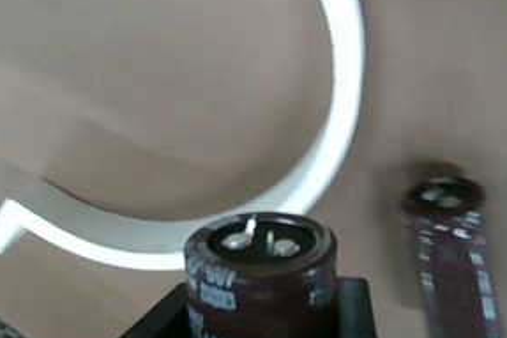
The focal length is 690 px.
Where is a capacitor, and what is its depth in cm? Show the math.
Location: (440, 206)
Edge pixels: (420, 273), (487, 259)
Apparent size = √((487 - 420)² + (273 - 259)²) = 68 px
Real size ≈ 2.4 cm
Distance from the camera = focal length · real size / apparent size = 690 · 2.4 / 68 = 24.4 cm
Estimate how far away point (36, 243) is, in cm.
29.0
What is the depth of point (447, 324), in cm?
24.7
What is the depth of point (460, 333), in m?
0.247
